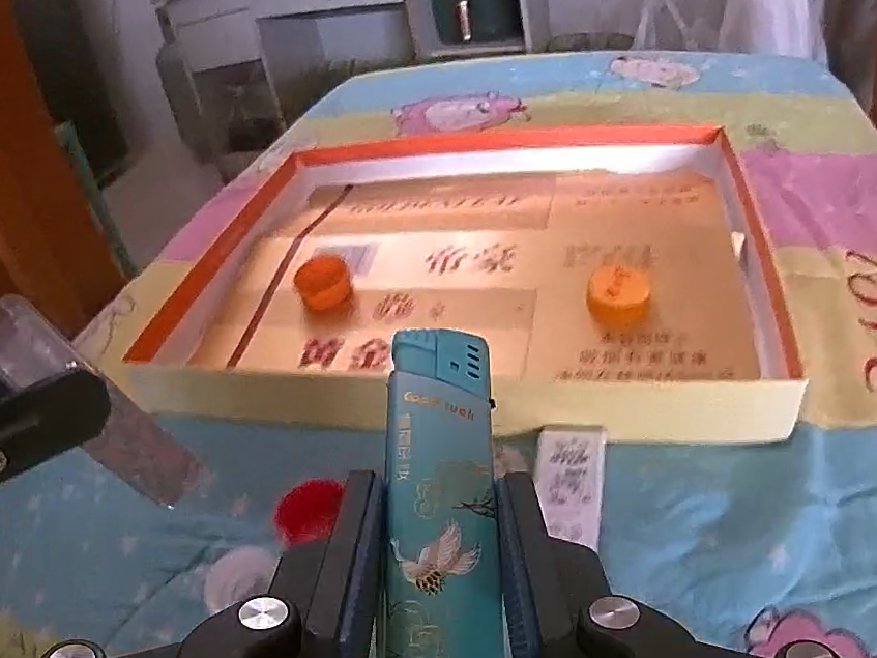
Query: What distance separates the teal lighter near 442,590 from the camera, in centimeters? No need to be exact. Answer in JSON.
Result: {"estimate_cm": 11}
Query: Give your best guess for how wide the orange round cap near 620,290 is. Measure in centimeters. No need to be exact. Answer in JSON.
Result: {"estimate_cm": 3}
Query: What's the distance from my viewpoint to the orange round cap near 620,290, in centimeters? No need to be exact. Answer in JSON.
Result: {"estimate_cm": 28}
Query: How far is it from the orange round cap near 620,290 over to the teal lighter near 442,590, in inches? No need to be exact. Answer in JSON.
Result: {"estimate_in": 8}
